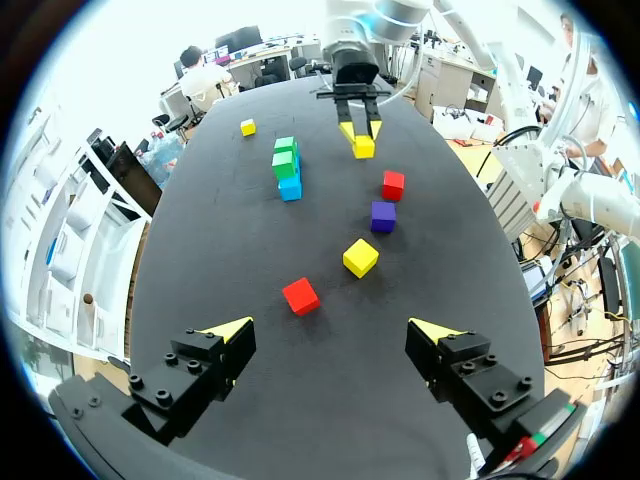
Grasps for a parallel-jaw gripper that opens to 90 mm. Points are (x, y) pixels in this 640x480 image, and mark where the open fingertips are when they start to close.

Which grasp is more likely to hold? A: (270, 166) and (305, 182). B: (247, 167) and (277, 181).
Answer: A

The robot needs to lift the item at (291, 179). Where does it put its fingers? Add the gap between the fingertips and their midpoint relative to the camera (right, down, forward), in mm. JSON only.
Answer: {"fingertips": [[270, 180], [304, 173]], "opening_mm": 53, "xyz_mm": [-65, -105, 310]}

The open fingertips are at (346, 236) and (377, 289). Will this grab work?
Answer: Yes

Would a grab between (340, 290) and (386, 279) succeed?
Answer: No

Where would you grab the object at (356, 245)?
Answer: [[337, 266], [382, 260]]

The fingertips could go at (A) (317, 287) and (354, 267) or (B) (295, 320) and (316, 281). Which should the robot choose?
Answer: B

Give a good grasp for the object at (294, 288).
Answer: [[285, 309], [322, 288]]

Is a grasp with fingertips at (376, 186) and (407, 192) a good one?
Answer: Yes

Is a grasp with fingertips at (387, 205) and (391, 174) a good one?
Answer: Yes

